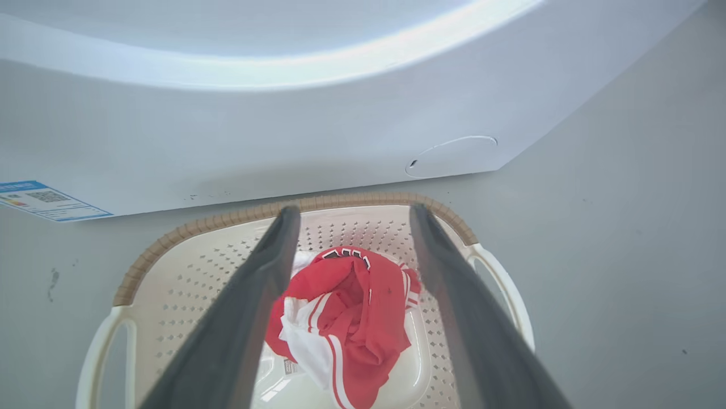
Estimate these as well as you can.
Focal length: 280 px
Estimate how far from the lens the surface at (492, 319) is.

Somewhere near 6.3 cm.

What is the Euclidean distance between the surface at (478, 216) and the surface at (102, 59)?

Approximately 44.4 cm.

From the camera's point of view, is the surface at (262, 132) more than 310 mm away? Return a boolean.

False

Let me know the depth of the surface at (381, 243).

The depth is 33.5 cm.

